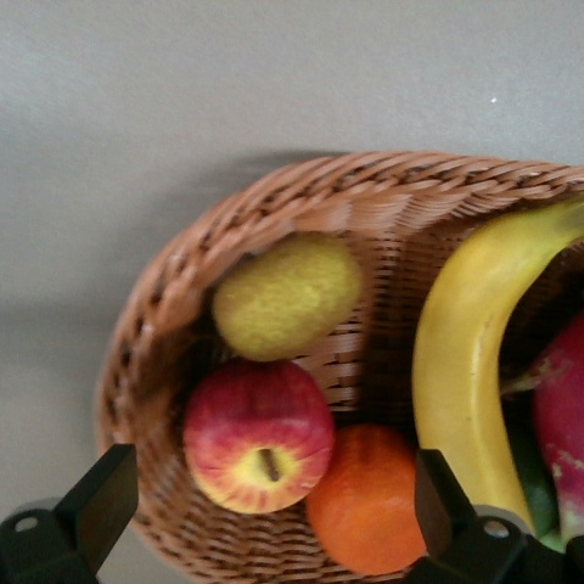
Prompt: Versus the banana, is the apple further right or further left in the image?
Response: left

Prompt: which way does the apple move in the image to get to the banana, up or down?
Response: up

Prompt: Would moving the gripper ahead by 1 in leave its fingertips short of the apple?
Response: Yes

